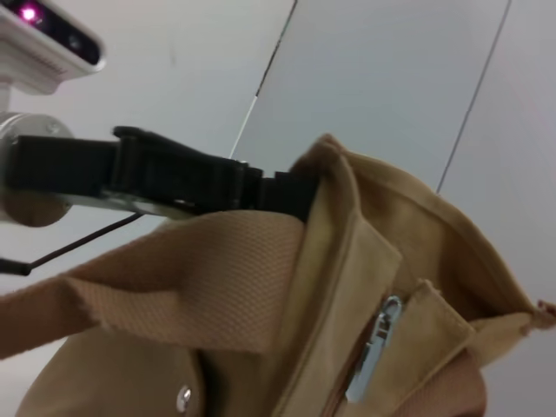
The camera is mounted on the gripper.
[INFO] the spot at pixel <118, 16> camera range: 76.0 cm
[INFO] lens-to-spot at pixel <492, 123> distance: 64.8 cm
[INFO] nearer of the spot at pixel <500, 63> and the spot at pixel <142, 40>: The spot at pixel <500, 63>
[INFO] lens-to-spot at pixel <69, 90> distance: 73.5 cm
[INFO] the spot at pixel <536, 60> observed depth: 64.2 cm
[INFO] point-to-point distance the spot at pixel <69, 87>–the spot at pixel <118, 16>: 12.5 cm
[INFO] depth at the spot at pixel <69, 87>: 73.3 cm
